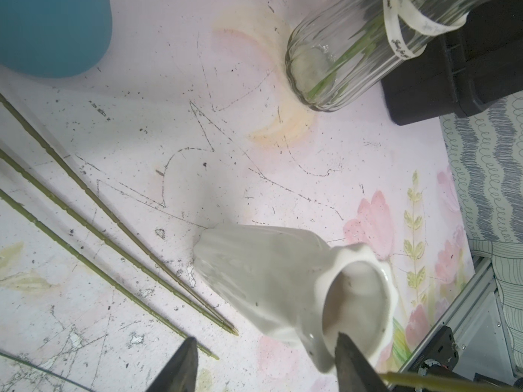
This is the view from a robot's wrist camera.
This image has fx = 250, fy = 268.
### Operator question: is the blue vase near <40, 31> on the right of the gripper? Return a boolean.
False

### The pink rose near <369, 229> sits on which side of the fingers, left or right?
Right.

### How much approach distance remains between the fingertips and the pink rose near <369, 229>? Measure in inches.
10.1 inches.

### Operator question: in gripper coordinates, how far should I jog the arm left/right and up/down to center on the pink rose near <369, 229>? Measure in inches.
Right by 6.0 inches, down by 4.2 inches.

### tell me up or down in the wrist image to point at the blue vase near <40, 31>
Up.

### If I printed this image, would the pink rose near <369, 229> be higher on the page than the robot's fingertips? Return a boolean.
True.

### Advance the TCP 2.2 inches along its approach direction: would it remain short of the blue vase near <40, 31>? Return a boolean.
True

